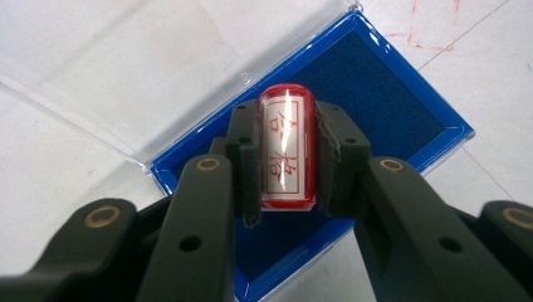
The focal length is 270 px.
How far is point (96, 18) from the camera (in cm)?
17.1
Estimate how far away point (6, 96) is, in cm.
16.8
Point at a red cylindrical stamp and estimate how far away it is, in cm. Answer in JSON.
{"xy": [285, 100], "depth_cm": 10.4}
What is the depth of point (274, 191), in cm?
10.0
